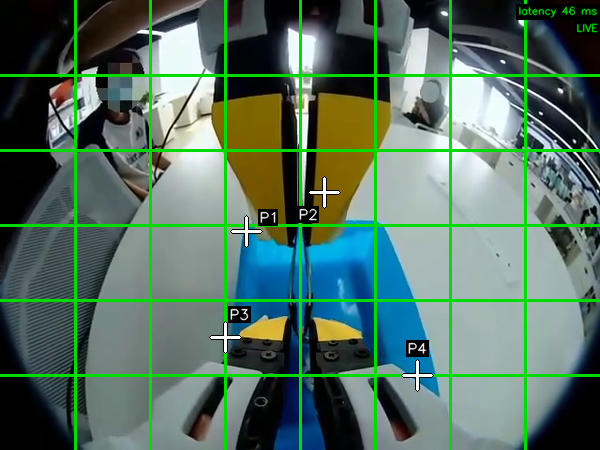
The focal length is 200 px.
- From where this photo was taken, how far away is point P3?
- about 140 mm
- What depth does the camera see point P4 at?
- about 88 mm
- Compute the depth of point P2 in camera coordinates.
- about 56 mm
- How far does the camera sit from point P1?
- about 156 mm
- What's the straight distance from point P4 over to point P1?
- about 170 mm
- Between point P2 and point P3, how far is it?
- about 150 mm
